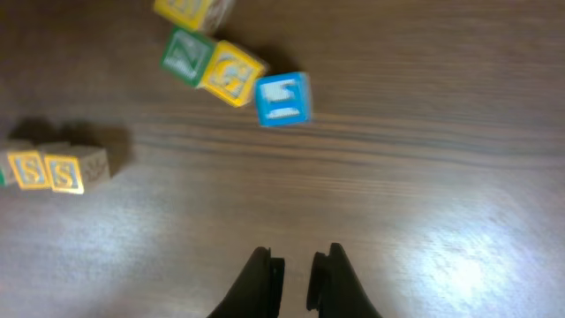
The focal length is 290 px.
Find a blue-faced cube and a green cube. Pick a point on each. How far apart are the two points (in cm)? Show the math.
Blue-faced cube: at (283, 100), depth ≈ 18.1 cm
Green cube: at (189, 51), depth ≈ 18.1 cm
Offset across the image ≈ 6.7 cm
Depth offset = 18.1 − 18.1 = 0.0 cm
Straight-line distance = √(offset across the image² + depth offset²) = √(6.7² + 0.0²) = 6.7 cm
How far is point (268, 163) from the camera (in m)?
0.228
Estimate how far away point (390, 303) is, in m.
0.250
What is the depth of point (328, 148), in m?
0.217
